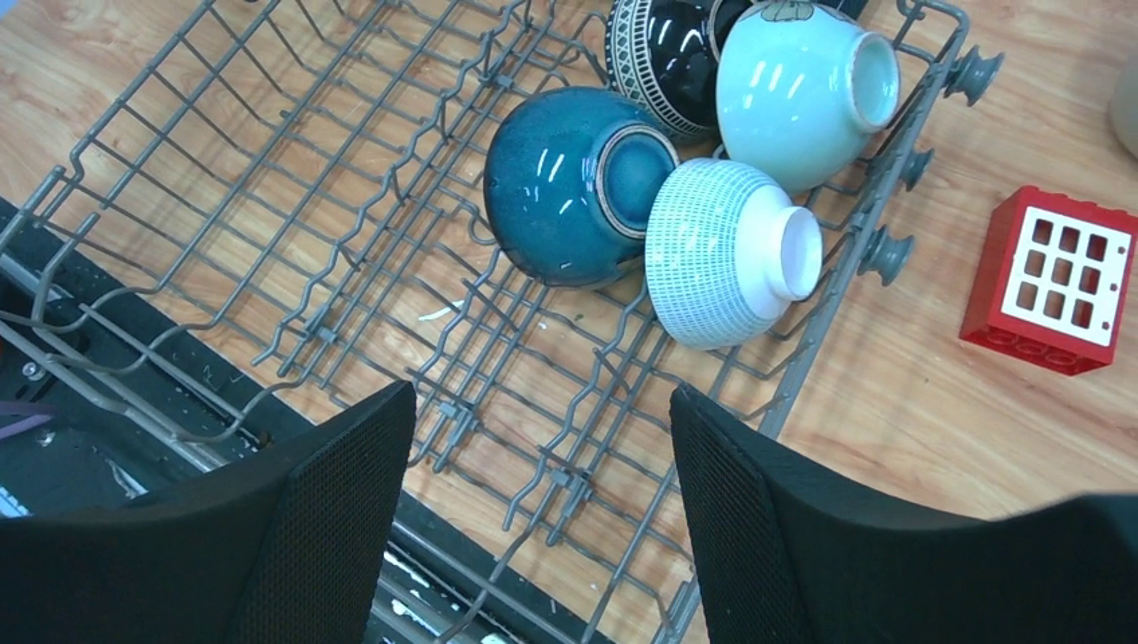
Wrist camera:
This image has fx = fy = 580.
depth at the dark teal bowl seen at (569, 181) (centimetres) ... 29.9
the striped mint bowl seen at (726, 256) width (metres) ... 0.096
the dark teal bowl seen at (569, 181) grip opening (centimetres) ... 9.7
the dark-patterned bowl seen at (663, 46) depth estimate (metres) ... 0.338
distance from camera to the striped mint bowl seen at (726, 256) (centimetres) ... 29.1
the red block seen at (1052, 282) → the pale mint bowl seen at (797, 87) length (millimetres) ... 187
